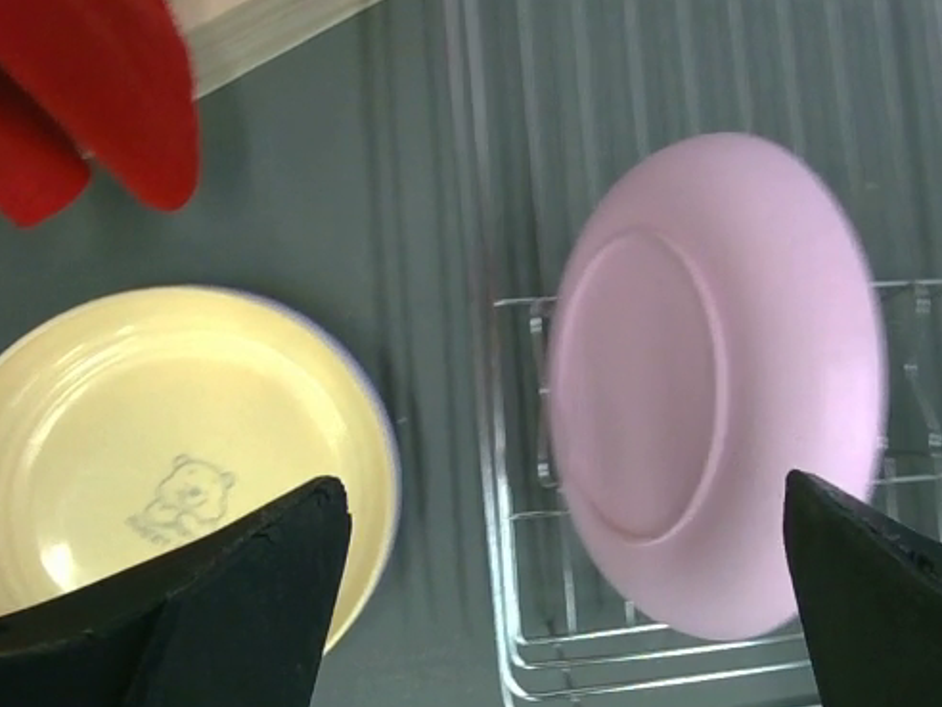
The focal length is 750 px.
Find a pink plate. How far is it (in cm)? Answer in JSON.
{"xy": [715, 351], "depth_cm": 24.4}
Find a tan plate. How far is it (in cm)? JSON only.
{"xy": [157, 412], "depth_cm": 36.5}
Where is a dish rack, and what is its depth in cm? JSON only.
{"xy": [889, 64], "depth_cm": 45.5}
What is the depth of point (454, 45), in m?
0.417
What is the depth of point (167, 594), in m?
0.087
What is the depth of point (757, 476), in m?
0.234
